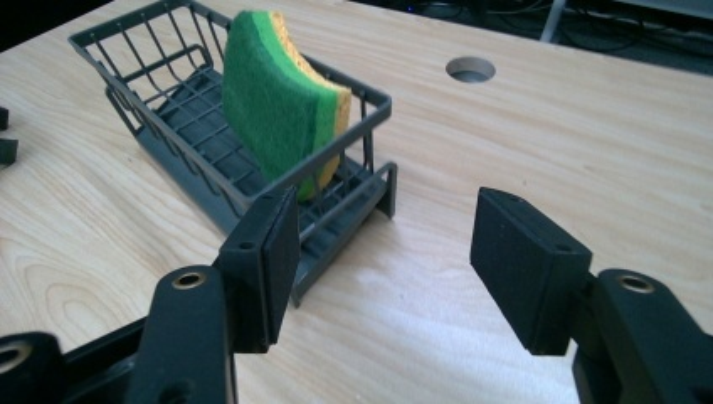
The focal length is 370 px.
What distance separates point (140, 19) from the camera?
28.1 centimetres.

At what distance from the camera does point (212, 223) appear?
27.4 centimetres.

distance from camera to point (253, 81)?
20.0 centimetres.

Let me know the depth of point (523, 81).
35.7 centimetres.

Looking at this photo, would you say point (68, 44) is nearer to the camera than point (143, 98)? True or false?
False.

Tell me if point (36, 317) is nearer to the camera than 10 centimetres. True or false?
False.

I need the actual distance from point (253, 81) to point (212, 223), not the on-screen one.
12.2 centimetres.

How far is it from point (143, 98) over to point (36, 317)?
23.9 centimetres.

